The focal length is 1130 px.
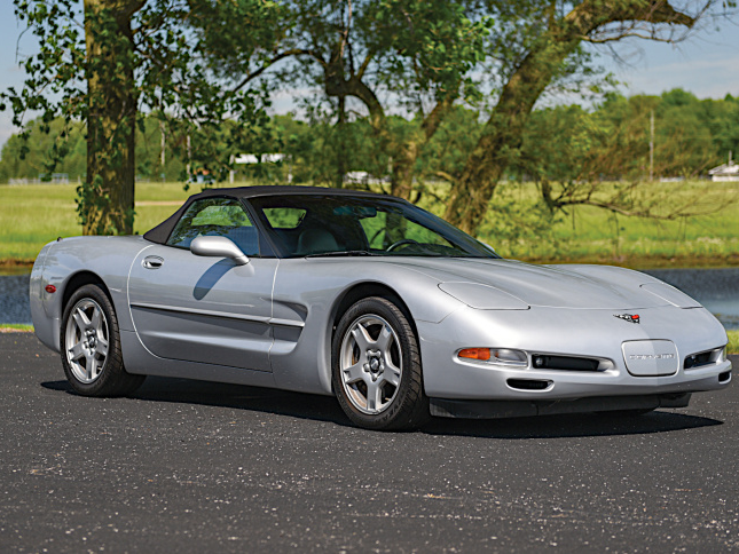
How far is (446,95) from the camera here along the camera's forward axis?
61.6ft

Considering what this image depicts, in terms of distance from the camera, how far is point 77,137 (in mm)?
18588

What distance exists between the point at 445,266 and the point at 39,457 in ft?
8.08

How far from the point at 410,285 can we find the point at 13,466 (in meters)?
2.19

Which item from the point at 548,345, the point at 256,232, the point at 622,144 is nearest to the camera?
the point at 548,345

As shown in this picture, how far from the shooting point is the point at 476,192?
21.7 meters

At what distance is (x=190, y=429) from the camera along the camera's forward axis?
6.26m

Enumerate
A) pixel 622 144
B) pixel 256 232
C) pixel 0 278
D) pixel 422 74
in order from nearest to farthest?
pixel 256 232 < pixel 422 74 < pixel 622 144 < pixel 0 278

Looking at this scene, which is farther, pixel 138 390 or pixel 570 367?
pixel 138 390

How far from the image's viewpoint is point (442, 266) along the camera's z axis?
6.50 meters

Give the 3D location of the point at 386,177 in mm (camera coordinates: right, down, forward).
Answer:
(326, -1879, 21451)

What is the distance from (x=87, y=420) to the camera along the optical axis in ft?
21.8

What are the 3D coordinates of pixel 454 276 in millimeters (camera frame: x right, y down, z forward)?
(465, -3, 6201)

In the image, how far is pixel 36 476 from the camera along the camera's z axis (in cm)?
497

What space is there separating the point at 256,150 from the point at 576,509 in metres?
14.7

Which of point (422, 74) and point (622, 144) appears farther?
point (622, 144)

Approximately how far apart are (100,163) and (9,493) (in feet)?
43.3

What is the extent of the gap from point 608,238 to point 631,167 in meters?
25.2

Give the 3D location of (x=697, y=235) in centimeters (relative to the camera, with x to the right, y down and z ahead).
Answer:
(1410, -180, 4849)

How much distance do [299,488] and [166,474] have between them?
676mm

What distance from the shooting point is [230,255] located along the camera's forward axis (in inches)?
272

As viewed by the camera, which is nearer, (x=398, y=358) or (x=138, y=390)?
(x=398, y=358)

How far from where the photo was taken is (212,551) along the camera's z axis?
3760mm
